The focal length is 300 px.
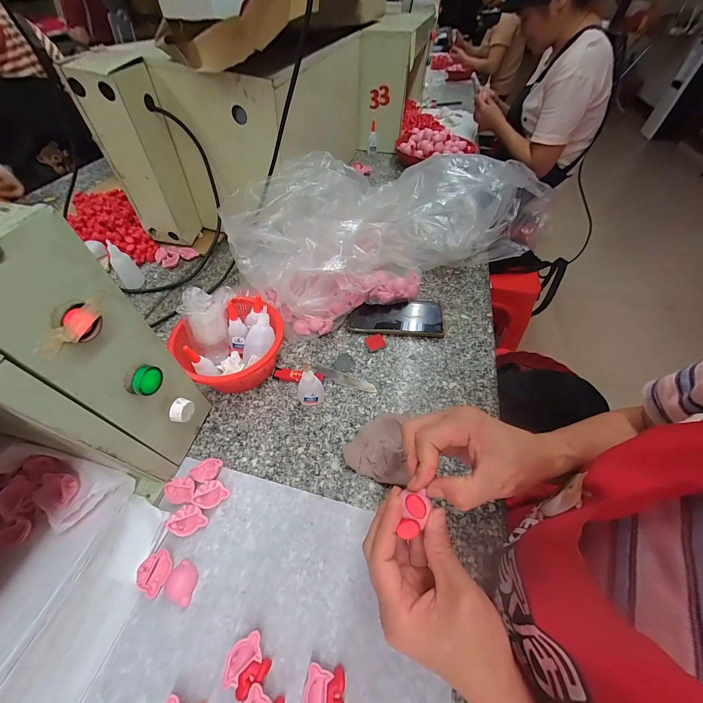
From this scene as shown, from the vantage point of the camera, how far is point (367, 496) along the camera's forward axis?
0.347 m

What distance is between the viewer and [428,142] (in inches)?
34.17

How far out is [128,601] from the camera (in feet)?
0.935

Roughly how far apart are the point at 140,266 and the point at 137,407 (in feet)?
1.521

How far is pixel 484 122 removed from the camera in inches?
41.18

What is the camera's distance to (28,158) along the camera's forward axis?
0.849 m

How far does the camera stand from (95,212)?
637 millimetres

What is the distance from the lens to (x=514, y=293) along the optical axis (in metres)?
0.974

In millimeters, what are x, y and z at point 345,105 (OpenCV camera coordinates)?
(-17, -668, 803)

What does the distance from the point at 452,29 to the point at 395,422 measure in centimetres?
263.0

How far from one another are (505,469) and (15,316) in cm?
33.5

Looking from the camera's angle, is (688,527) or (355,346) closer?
(688,527)

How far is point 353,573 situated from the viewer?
0.300 meters

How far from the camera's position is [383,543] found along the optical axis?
0.688 ft

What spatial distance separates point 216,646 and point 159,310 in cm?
48.8

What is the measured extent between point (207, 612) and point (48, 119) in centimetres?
132.4

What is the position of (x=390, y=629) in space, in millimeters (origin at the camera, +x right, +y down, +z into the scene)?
(25, 176, 187)

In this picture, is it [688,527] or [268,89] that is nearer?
[688,527]

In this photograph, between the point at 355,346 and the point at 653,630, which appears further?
the point at 355,346

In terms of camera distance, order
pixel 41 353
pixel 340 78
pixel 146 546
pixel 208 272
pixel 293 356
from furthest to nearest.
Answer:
pixel 340 78, pixel 208 272, pixel 293 356, pixel 146 546, pixel 41 353

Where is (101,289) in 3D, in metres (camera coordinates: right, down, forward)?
(-0.193, -0.048, 0.229)

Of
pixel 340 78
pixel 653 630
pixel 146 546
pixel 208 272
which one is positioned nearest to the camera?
pixel 653 630

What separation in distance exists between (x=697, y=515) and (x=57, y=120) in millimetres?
1499
